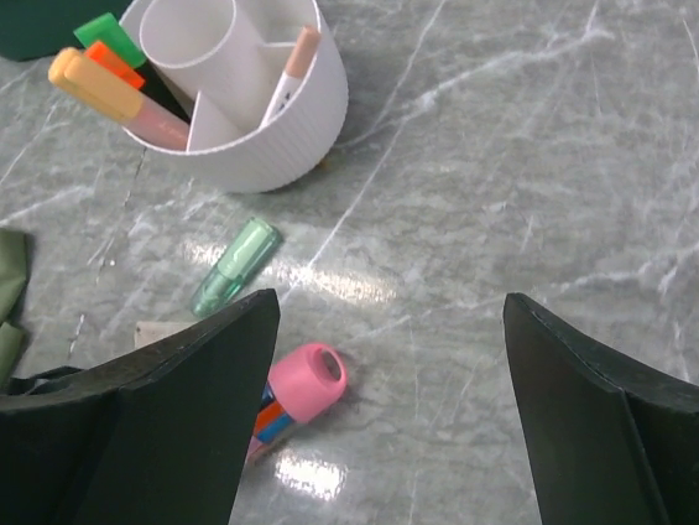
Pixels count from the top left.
In this image, is the pink cap at pixel <303, 384> narrower than 0.8 inches?
A: No B: Yes
A
From this vantage point, how far off is the yellow cap at pixel <76, 72>?
A: 2.6 inches B: 6.5 inches C: 10.4 inches D: 4.1 inches
C
How wide does the hand have to open to take the yellow cap at pixel <76, 72>?
0.9 inches
Tell me the distance from the camera to the pink cap at pixel <303, 384>.
A: 7.0 inches B: 19.9 inches C: 11.8 inches
C
